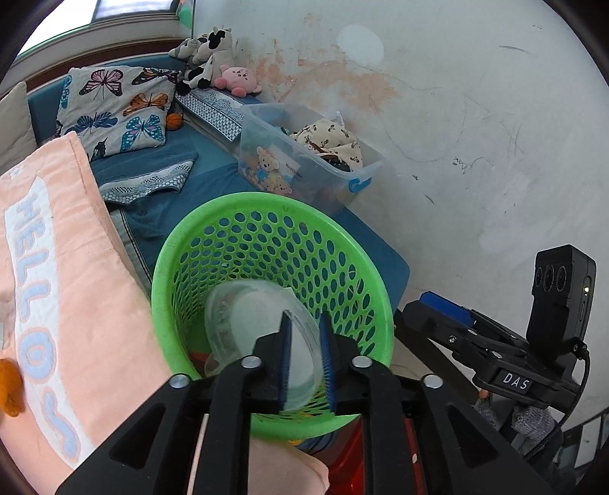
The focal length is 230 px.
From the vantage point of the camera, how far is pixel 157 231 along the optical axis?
0.53m

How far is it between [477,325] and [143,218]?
0.73 meters

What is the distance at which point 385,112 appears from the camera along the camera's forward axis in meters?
0.64

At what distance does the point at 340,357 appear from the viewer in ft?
0.28

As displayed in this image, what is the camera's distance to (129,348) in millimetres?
137

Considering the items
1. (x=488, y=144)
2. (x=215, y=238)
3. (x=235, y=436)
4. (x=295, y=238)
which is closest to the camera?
(x=235, y=436)

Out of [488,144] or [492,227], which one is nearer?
[488,144]

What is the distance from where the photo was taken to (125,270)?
0.17m

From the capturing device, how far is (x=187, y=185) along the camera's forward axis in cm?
66.5

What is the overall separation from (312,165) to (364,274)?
37.7 centimetres

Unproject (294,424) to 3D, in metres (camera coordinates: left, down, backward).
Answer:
(0.008, 0.133, -0.155)

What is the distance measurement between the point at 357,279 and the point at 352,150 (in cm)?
48.3

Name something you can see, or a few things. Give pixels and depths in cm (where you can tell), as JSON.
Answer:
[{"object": "green perforated basket", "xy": [198, 248], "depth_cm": 23.9}, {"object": "clear plastic cup", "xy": [243, 324]}]

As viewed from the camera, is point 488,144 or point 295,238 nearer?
point 295,238

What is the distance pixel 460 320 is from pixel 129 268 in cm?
32.0

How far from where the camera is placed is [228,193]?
705mm

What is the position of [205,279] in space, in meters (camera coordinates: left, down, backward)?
(0.141, 0.029, -0.316)

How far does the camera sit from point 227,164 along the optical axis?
2.625 ft
